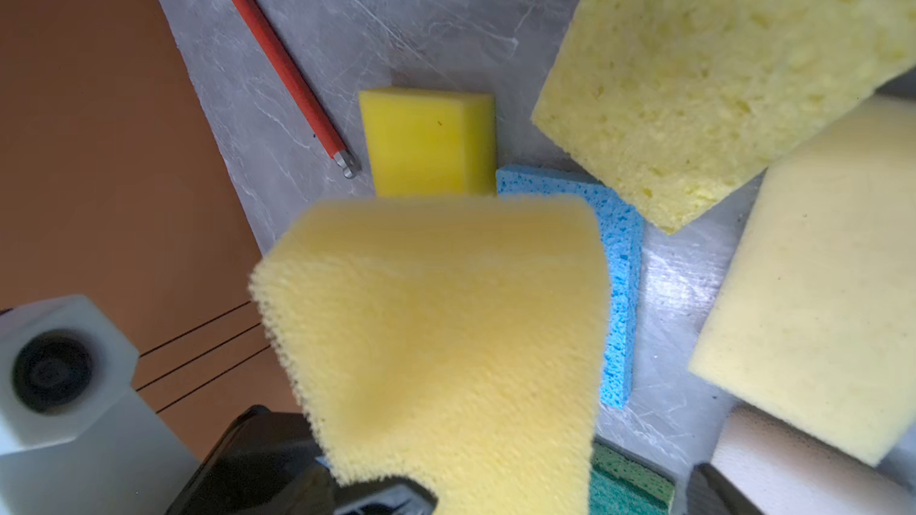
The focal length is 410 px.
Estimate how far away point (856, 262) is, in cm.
13.1
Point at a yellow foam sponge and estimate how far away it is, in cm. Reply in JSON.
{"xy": [435, 306], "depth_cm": 7.9}
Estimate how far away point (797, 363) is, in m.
0.154
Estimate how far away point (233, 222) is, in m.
0.543
